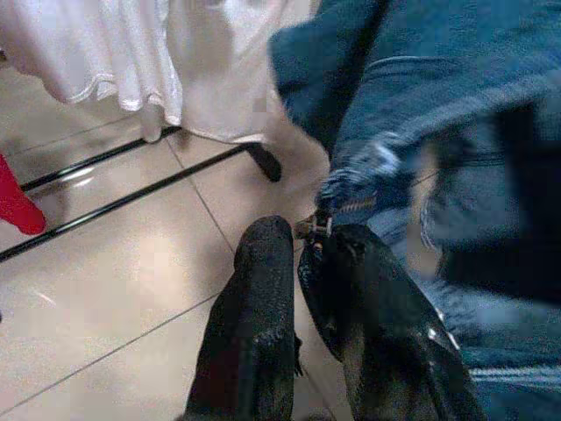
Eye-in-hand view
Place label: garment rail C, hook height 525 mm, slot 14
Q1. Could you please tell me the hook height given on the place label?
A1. The hook height on the label is 525 mm.

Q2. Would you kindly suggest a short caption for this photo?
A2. Black gripper at a denim garment's zip

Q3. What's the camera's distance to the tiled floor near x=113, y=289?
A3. About 72.5 cm.

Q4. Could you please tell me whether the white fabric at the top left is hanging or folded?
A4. The white fabric is hanging down.

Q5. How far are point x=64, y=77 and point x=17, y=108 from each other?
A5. About 48.0 cm.

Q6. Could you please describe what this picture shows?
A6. Two black gripper fingers are closing on the zip of a blue denim garment, with white clothing and a black metal rack base over a shiny tiled floor.

